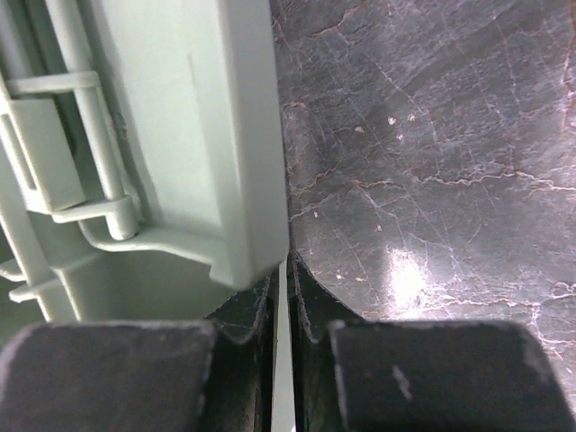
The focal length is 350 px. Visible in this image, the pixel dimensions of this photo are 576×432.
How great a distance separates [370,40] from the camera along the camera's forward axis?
12.7cm

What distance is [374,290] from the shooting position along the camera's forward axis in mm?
164

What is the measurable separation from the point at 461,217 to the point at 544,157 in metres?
0.032

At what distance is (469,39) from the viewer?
110 mm

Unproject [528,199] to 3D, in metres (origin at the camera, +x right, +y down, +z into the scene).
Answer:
(0.081, -0.006, 0.117)

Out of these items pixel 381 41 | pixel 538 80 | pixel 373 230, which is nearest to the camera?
pixel 538 80

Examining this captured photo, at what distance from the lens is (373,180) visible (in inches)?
5.73

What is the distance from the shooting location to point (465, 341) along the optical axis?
34mm

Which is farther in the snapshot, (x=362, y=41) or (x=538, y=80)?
(x=362, y=41)

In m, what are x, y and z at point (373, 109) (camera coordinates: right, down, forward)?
(0.033, -0.041, 0.135)

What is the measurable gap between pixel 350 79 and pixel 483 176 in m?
0.060

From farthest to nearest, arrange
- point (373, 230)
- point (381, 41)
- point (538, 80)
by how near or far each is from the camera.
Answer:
1. point (373, 230)
2. point (381, 41)
3. point (538, 80)

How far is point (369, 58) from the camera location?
5.09 inches

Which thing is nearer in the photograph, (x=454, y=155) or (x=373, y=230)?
(x=454, y=155)

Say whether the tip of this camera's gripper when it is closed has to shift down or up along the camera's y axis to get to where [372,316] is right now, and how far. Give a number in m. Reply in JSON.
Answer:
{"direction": "down", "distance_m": 0.030}

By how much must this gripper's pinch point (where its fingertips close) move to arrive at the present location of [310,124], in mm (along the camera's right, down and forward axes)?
(12, -58, 3)

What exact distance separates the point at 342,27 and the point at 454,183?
0.071 meters

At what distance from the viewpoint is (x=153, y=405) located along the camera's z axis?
3.0cm

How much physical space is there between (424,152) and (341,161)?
0.034 metres

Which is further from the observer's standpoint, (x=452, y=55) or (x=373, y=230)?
(x=373, y=230)

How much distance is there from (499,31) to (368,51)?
0.041 m

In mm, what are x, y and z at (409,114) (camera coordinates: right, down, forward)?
(45, -38, 129)

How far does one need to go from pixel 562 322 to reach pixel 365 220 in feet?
0.258

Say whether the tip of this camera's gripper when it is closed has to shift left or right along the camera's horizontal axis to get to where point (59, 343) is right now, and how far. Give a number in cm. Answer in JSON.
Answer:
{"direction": "left", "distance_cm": 2.0}

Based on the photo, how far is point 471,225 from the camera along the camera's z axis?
13.0 cm

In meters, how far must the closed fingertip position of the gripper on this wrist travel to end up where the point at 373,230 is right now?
0.042

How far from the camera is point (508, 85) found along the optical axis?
109 mm
